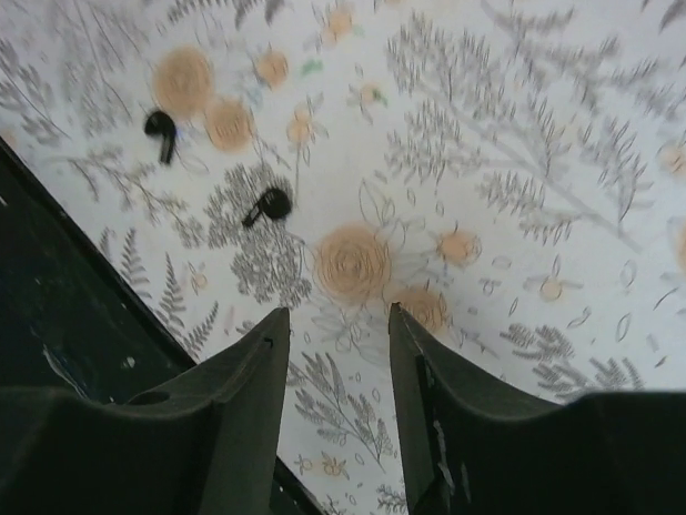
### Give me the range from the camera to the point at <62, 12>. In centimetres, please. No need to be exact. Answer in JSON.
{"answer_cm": 28}

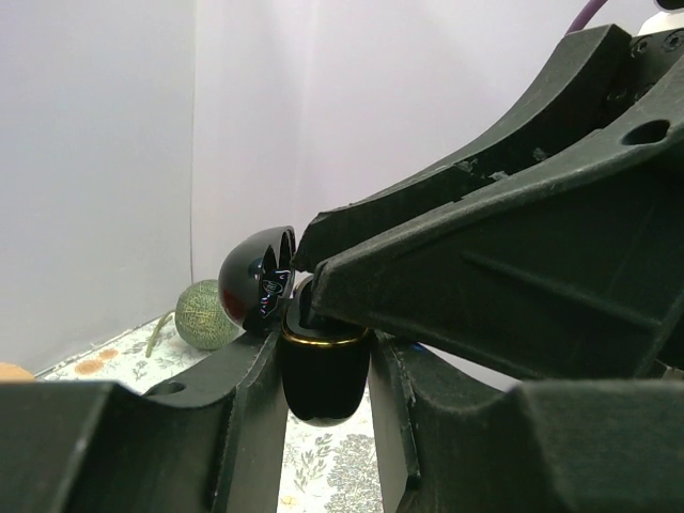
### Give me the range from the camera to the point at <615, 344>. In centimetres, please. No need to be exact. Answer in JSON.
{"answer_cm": 10}

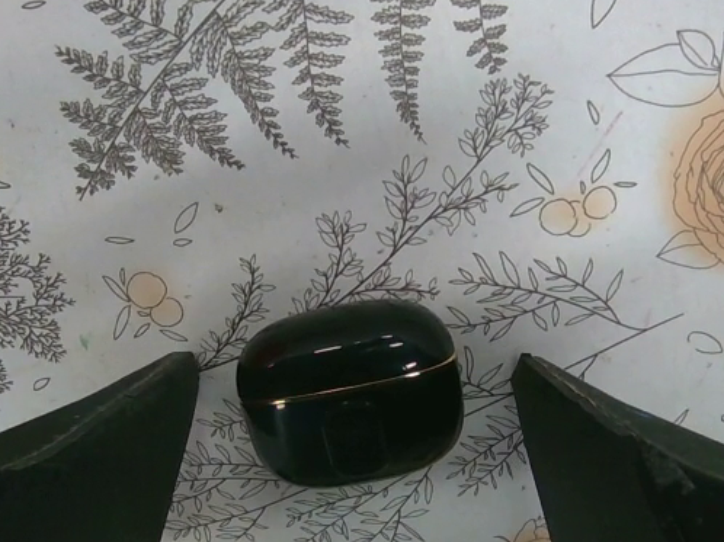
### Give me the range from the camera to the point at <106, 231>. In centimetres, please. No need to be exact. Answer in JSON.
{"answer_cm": 14}

